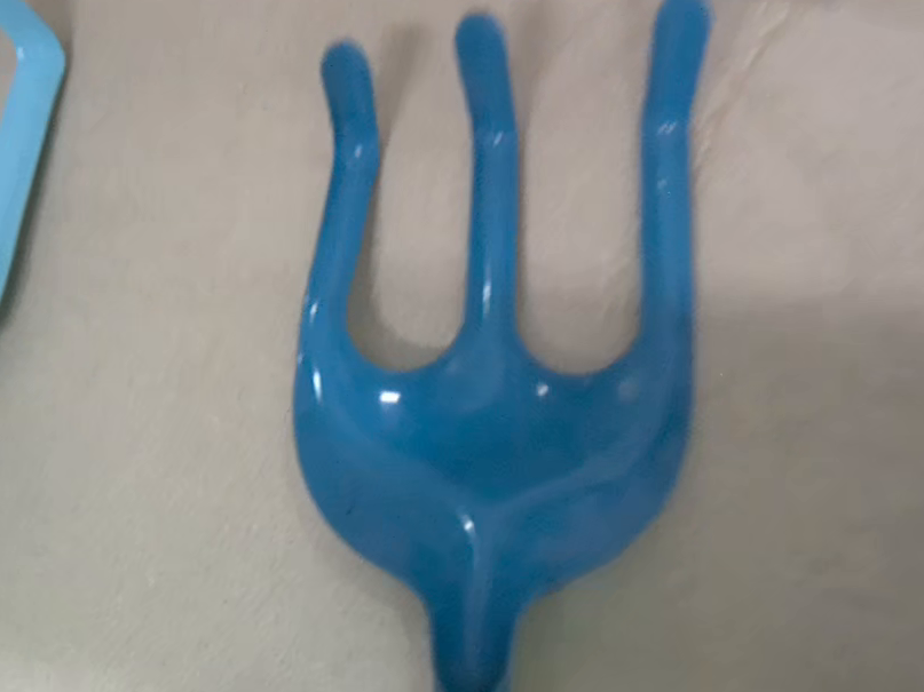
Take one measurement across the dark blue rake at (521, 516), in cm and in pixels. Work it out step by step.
Actual size ≈ 6.0 cm
Edge pixels: (317, 508), (651, 522)
Size in the image = √((651 - 317)² + (522 - 508)²) = 334 px
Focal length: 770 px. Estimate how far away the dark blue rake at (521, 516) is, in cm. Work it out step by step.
Depth = focal length · actual size / size in the image = 770 · 6.0 / 334 = 13.8 cm
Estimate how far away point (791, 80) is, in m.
0.141
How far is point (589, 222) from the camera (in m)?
0.147
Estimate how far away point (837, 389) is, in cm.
13.2
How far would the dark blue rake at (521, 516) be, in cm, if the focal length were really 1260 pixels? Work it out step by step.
Depth = focal length · actual size / size in the image = 1260 · 6.0 / 334 = 22.6 cm
